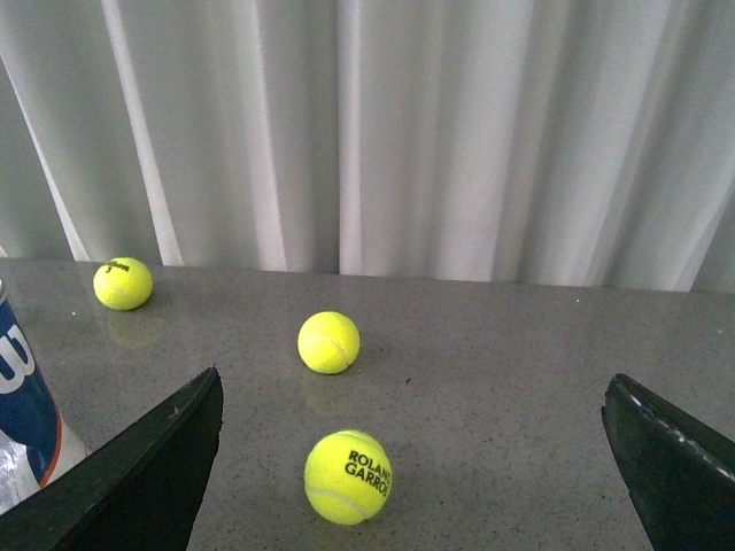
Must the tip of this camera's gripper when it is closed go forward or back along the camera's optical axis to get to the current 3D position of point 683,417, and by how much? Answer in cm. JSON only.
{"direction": "back", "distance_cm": 1.8}

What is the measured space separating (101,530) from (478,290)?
2.178ft

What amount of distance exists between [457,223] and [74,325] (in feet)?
1.769

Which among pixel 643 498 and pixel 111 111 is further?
pixel 111 111

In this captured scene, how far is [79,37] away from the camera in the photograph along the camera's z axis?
1.875ft

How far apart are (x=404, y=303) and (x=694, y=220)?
1.421 feet

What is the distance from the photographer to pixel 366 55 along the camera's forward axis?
546 millimetres

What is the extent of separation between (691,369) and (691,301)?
0.608ft

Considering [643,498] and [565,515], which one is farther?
[565,515]

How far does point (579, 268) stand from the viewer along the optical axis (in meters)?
0.698

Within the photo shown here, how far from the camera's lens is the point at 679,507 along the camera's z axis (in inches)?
3.06

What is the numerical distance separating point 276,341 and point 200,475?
1.591ft

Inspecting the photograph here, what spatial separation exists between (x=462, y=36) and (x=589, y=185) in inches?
10.50

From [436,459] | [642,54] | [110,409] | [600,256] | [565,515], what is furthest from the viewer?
[600,256]

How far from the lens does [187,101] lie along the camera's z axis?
60.1 centimetres

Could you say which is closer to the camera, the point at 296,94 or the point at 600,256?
the point at 296,94

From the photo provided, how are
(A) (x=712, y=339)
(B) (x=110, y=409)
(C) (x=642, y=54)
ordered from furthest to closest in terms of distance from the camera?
(A) (x=712, y=339), (C) (x=642, y=54), (B) (x=110, y=409)

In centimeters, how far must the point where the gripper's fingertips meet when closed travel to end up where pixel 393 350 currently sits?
46.2

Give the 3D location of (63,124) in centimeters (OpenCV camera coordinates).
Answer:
(-41.1, -21.2, 61.2)

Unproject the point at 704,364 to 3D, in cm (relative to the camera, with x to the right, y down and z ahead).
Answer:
(41.2, 10.2, 55.5)

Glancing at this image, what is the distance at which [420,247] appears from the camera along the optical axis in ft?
2.352

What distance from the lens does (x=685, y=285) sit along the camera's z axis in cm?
71.3

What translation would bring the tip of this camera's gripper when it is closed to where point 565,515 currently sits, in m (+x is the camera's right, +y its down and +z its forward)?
(0.154, 0.171, 0.272)

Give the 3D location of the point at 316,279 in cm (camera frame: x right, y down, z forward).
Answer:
(-8.0, -0.2, 71.1)

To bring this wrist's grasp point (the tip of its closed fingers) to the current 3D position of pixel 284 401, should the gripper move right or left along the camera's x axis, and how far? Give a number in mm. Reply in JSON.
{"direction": "left", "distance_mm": 95}

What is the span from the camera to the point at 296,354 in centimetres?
54.5

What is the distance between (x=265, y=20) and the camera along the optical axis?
520 millimetres
